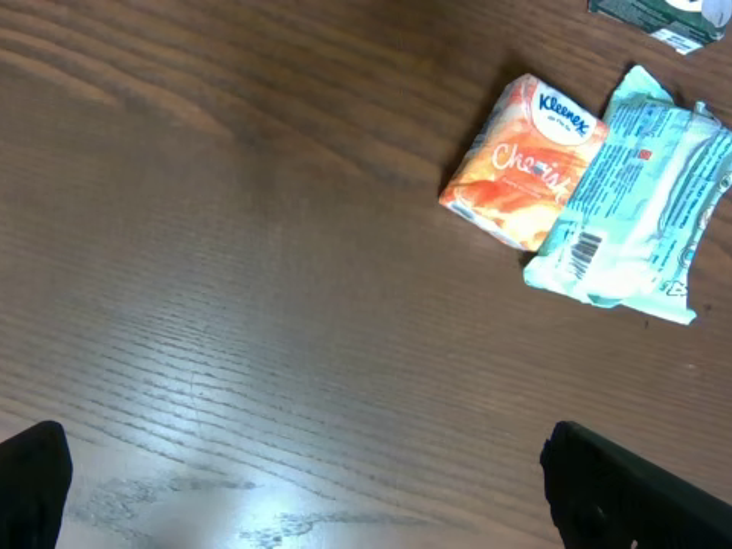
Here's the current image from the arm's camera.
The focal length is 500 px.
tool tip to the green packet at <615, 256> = 22.5cm
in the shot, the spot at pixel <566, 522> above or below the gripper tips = below
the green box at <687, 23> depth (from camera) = 24.8cm
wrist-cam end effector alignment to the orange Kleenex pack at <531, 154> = right by 11.3cm, up by 1.9cm
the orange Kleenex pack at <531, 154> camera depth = 24.1cm
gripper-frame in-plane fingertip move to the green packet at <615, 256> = right by 15.9cm, down by 2.8cm
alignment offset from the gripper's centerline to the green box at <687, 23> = right by 19.5cm, up by 7.8cm
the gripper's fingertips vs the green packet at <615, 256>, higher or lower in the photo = lower
